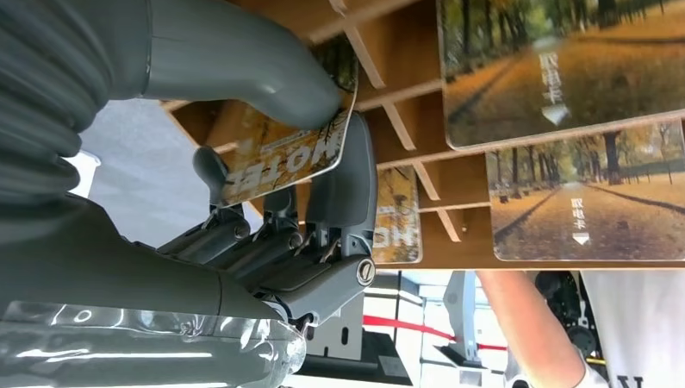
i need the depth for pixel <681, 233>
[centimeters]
Approximately 7.3 centimeters.
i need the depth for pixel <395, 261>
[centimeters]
Approximately 10.6 centimeters.
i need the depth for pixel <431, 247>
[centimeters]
Approximately 11.4 centimeters.
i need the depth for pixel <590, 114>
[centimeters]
Approximately 6.1 centimeters.
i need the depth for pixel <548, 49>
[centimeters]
Approximately 6.6 centimeters.
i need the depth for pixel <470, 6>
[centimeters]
Approximately 7.3 centimeters.
